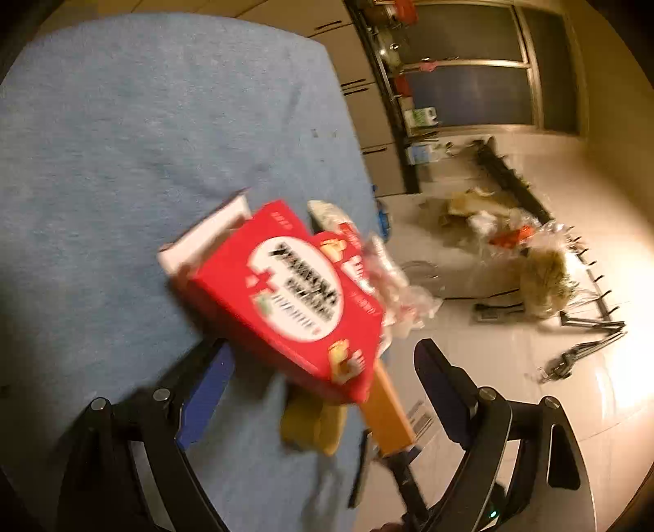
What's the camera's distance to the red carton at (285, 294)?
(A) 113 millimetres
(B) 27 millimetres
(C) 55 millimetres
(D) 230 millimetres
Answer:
A
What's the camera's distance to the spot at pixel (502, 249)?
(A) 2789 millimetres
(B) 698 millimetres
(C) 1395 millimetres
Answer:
B
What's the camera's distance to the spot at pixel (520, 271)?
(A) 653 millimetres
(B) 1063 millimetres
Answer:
A
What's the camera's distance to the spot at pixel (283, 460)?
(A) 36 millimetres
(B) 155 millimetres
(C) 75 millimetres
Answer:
B
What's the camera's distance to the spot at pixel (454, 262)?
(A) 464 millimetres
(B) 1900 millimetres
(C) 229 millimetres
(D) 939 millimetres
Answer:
D
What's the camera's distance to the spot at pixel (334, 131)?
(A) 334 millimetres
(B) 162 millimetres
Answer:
A
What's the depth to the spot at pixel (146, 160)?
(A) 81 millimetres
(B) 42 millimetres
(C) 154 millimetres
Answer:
A
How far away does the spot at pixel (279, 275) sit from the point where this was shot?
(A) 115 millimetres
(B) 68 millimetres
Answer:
A
